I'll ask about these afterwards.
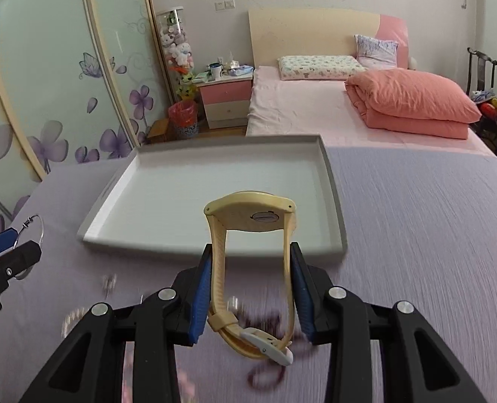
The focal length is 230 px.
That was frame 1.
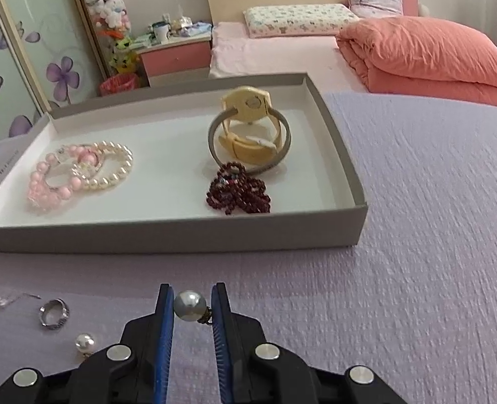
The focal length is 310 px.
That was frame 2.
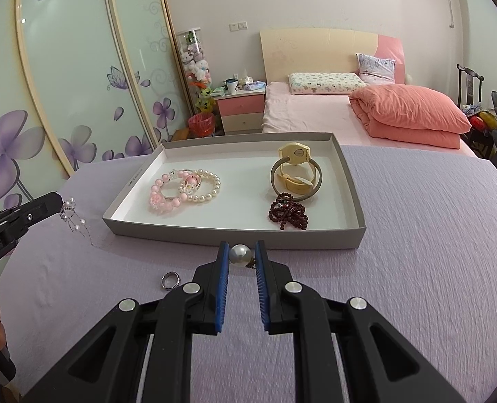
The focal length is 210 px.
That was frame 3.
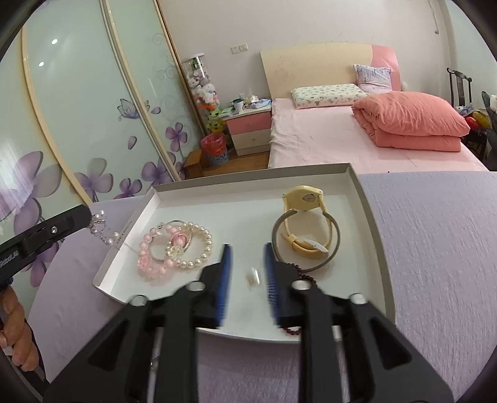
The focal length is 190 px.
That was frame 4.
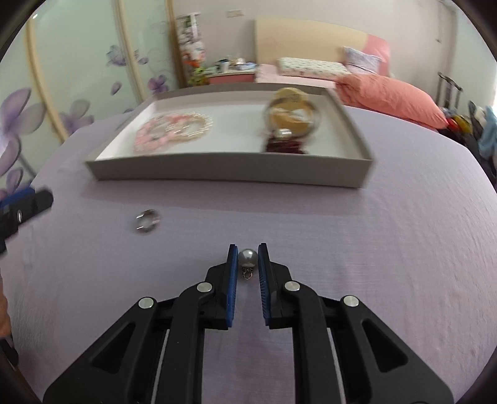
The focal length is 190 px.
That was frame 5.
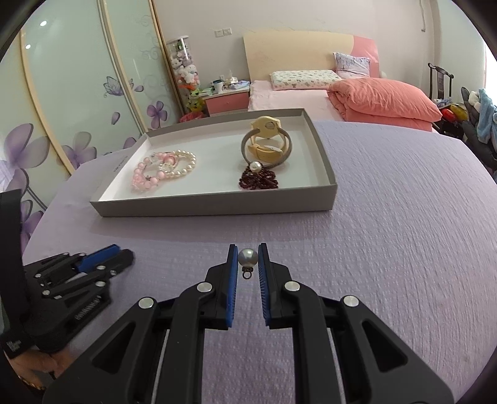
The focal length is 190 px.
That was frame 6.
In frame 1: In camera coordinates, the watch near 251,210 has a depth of 11.9 centimetres.
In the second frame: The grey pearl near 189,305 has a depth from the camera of 12.0 centimetres.
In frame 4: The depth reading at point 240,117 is 170.6 centimetres.
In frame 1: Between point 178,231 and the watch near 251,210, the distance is 18.6 centimetres.
